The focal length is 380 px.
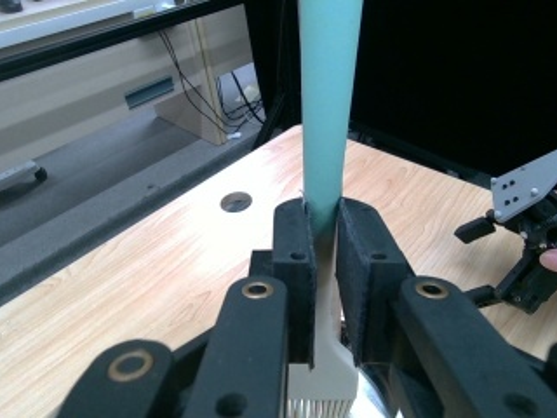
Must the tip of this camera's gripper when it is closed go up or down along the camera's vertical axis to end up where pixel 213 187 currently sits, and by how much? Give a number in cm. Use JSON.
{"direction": "up", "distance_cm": 4.3}

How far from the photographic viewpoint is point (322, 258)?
119mm

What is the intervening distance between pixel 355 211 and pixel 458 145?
44.61 inches

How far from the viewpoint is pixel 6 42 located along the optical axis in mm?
1065

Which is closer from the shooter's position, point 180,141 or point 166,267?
point 166,267

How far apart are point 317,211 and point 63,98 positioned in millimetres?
1446

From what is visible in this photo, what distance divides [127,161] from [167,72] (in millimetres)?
519

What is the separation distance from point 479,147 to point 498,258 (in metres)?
0.702

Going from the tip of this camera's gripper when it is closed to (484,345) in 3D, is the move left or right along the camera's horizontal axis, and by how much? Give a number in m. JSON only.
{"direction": "right", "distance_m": 0.019}

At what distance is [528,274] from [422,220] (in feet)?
0.609

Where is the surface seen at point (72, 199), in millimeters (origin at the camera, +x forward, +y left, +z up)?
(1629, 885, 41)

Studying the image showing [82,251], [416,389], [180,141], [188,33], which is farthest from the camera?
[180,141]

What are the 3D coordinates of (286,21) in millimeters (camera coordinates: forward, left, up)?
(1315, -28, 654)

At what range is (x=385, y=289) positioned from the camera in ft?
0.251

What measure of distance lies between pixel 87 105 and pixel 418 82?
3.680 ft

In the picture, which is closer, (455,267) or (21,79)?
(455,267)

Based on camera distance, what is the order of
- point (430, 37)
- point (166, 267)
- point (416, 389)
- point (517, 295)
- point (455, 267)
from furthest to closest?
point (430, 37) > point (166, 267) > point (455, 267) > point (517, 295) > point (416, 389)

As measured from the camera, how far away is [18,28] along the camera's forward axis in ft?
3.502

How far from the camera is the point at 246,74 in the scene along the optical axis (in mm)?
1980

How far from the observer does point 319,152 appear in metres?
0.091

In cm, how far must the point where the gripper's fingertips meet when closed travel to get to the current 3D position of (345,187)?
48.7

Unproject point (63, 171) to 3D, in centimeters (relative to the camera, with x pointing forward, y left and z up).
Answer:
(180.5, 102.3, 17.8)

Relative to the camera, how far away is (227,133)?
1.907 metres

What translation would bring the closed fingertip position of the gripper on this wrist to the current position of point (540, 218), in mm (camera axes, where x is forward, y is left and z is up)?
(208, -216, -1)

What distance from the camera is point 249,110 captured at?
79.78 inches

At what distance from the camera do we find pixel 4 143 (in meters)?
1.220

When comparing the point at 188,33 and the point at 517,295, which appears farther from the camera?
the point at 188,33
